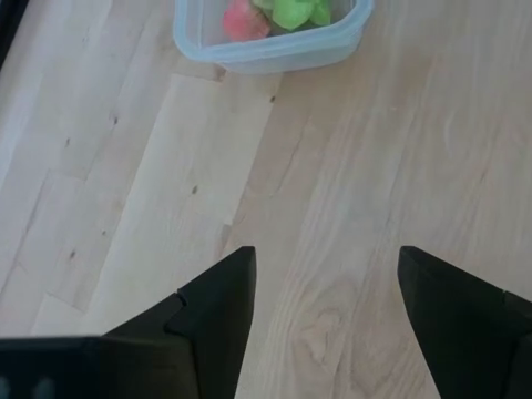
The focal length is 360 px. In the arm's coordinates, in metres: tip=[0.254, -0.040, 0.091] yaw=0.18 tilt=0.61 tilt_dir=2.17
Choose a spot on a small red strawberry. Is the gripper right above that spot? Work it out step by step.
Small red strawberry: at (246, 27)
Where the gripper would land: (365, 271)
Gap right in the image ≈ -0.069 m
Gap up in the image ≈ 0.158 m
Image right, in the arm's axes = (cos(yaw), sin(yaw)) = (cos(0.18), sin(0.18)) = (0.984, 0.179)
Image up, in the arm's axes = (-sin(yaw), cos(yaw)) = (-0.179, 0.984)
Move = gap right * image right + gap up * image up = -0.069 * (0.984, 0.179) + 0.158 * (-0.179, 0.984) = (-0.096, 0.143) m
Target = tip + move = (0.254, -0.040) + (-0.096, 0.143) = (0.158, 0.103) m
Distance to move = sqrt((-0.096)^2 + 0.143^2) = 0.172 m
Lined up (within 0.02 m)? 0.172 >= 0.02, so no
